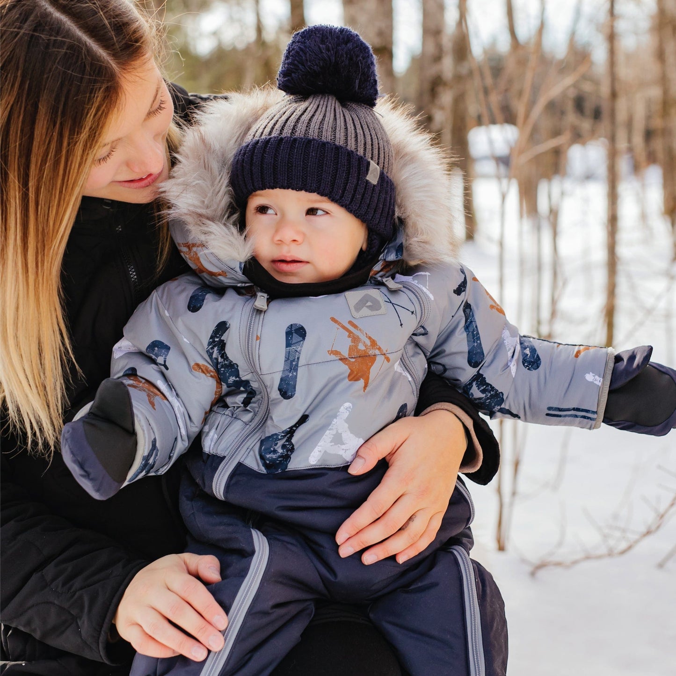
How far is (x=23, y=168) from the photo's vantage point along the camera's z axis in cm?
122

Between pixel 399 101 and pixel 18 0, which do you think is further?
pixel 399 101

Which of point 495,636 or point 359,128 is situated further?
point 359,128

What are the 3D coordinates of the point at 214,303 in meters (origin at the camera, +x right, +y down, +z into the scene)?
(-0.26, -0.07, 1.36)

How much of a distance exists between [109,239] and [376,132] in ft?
2.10

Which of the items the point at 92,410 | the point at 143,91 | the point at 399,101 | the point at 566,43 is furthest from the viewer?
the point at 566,43

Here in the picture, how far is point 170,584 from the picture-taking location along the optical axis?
1152 mm

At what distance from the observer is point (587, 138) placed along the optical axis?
2736 millimetres

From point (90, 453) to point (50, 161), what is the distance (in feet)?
1.85

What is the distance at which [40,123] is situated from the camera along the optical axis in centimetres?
120

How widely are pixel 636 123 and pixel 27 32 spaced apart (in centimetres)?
1372

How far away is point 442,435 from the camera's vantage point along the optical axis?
1346 millimetres

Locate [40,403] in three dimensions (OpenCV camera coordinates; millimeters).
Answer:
(-596, 131, 1311)

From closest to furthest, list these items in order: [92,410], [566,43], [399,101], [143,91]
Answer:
[92,410] < [143,91] < [399,101] < [566,43]

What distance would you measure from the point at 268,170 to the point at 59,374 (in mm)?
599

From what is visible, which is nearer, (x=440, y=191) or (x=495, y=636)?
(x=495, y=636)

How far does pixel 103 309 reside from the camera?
1408 mm

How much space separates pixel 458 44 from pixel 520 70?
4.48m

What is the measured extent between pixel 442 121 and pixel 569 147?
30.0 inches

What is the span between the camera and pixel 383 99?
1.68 m

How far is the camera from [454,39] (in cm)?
718

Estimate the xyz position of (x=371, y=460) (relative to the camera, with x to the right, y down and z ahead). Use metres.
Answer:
(0.06, 0.24, 1.27)

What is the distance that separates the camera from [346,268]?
147 cm
